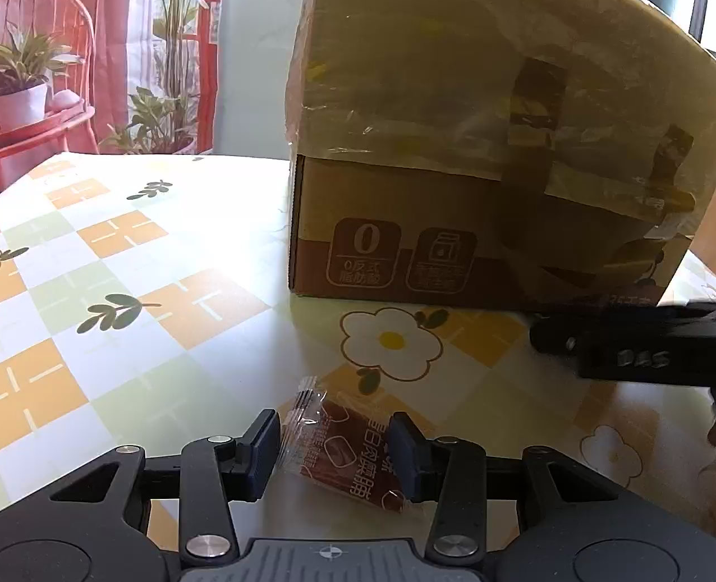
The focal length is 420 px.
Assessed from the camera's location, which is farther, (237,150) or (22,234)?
(237,150)

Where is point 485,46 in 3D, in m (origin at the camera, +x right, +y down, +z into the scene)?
(0.059, -0.113, 0.162)

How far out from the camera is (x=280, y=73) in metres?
1.396

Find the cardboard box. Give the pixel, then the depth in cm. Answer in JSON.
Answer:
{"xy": [479, 180], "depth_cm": 20.3}

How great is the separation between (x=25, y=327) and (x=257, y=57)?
1481 millimetres

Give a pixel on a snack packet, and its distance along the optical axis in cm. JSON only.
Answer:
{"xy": [340, 458], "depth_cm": 15.5}

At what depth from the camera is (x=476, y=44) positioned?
0.162m

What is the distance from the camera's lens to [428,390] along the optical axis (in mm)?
200

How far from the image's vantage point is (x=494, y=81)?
0.568ft

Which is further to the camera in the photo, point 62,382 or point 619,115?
point 619,115

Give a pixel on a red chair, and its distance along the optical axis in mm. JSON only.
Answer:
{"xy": [3, 129], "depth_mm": 580}

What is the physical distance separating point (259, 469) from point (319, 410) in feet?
0.224

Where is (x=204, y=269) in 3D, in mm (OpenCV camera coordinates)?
(-95, -15, 250)

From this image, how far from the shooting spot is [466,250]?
230 mm

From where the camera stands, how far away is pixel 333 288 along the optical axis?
237 mm

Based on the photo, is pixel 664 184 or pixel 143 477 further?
pixel 664 184

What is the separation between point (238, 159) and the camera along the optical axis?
423 millimetres

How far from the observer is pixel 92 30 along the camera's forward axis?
690 millimetres

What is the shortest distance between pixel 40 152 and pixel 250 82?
893mm

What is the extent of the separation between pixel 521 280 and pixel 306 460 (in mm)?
169
